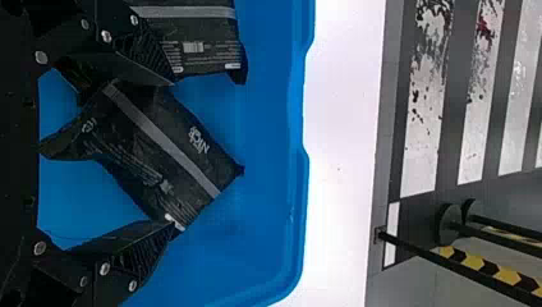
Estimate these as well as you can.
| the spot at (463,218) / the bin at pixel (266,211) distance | 2.55 m. |
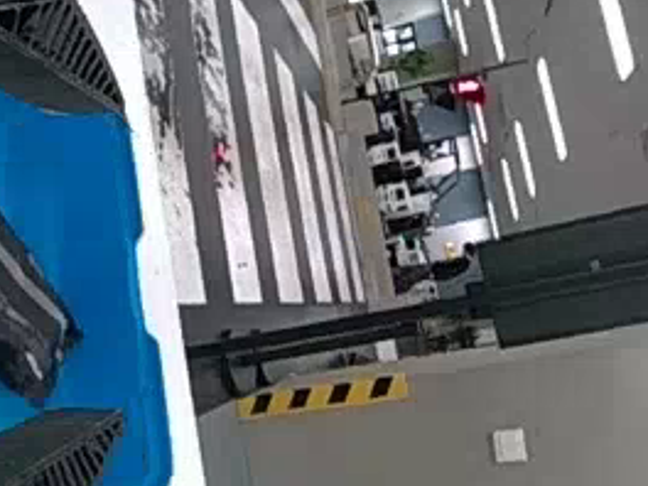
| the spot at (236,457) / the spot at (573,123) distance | 5.08 m. |
